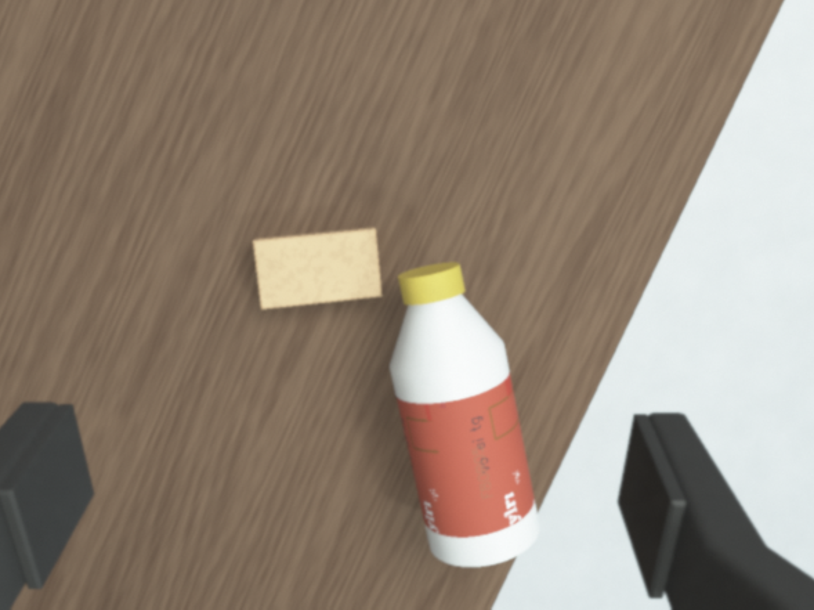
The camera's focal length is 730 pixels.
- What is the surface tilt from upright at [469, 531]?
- 70 deg.
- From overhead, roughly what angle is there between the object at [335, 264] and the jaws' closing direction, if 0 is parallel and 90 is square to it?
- 6 deg.
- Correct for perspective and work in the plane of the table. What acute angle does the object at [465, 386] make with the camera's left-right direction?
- 78 deg.
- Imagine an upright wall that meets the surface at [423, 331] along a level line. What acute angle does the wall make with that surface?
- 47 deg.
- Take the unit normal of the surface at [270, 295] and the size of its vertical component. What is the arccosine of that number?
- 0 deg.
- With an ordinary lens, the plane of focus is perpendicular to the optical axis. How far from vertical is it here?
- 78 deg.
